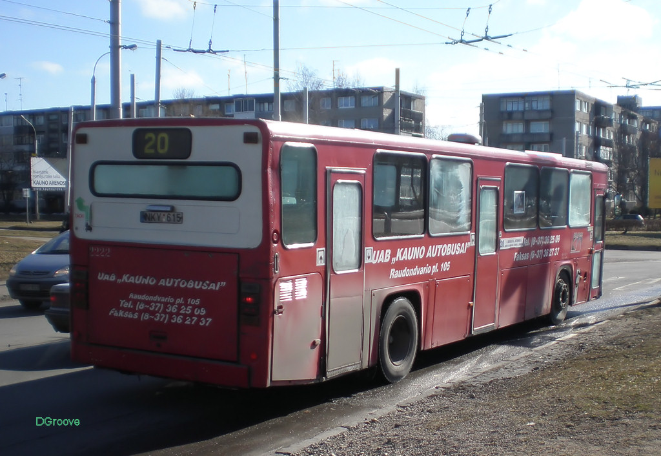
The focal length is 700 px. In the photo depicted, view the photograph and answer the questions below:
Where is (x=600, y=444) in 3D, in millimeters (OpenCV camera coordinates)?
(2101, 1679, 5418)

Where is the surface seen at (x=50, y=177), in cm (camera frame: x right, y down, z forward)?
(-1352, -245, 3366)

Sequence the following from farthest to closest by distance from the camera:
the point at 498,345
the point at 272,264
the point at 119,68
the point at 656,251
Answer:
the point at 656,251 > the point at 119,68 > the point at 498,345 > the point at 272,264

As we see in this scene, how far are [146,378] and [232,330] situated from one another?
2.74 m

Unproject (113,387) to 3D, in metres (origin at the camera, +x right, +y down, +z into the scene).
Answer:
(-2.53, 1.86, 8.12)

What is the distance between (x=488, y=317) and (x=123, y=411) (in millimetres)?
5500

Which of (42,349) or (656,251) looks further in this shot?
(656,251)

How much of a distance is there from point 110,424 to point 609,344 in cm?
696

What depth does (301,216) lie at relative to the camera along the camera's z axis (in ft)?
22.1

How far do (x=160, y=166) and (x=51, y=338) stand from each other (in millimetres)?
5557

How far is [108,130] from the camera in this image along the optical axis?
7168 millimetres

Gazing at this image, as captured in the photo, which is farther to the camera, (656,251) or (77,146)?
(656,251)

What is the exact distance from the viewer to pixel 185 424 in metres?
6.73

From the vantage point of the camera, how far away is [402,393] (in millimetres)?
7875

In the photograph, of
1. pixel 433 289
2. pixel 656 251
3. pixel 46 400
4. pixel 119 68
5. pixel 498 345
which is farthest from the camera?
pixel 656 251

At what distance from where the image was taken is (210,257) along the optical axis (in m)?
6.53

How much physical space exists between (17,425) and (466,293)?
585 cm

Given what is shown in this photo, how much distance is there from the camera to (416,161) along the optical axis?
8.62 m

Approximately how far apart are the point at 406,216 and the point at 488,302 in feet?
8.76

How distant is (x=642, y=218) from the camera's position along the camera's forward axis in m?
68.1

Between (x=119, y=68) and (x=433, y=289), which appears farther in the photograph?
(x=119, y=68)

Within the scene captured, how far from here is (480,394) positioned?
24.5 ft

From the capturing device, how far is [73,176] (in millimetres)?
7398
